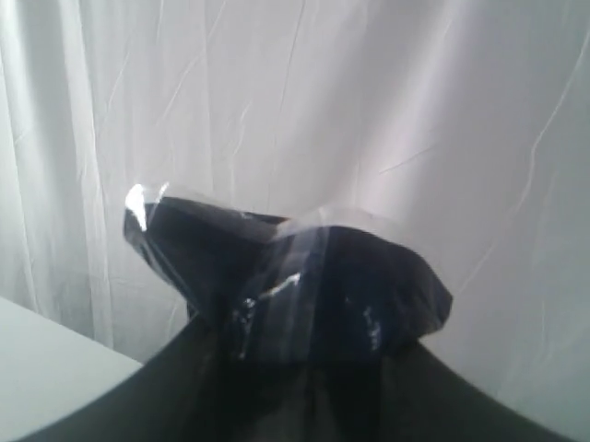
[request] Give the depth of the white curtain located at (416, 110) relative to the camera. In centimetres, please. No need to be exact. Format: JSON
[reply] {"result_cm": 59}
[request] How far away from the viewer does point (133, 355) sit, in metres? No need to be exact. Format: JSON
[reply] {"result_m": 1.08}
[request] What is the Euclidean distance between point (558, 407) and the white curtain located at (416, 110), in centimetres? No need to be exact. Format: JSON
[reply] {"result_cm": 44}
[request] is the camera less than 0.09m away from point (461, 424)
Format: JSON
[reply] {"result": true}
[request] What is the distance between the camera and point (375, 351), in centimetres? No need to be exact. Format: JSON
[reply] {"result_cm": 10}
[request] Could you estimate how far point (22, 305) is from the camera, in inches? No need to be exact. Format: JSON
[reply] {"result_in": 49}
